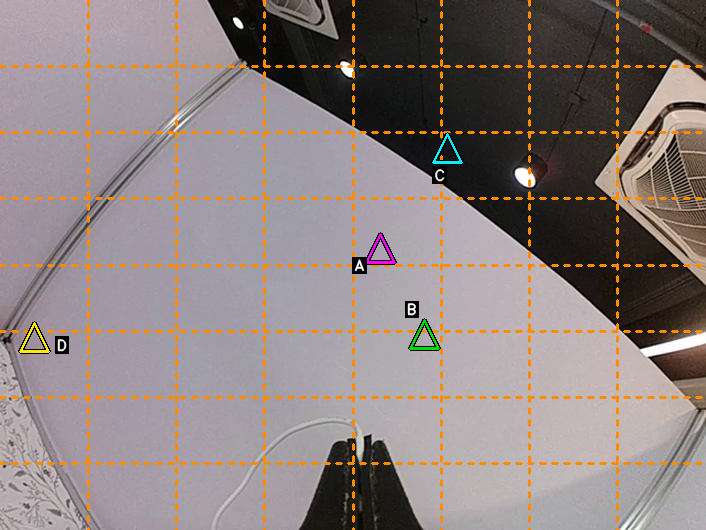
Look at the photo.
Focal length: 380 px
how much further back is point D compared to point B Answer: Approximately 12.0 cm.
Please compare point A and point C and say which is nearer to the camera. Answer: Point A.
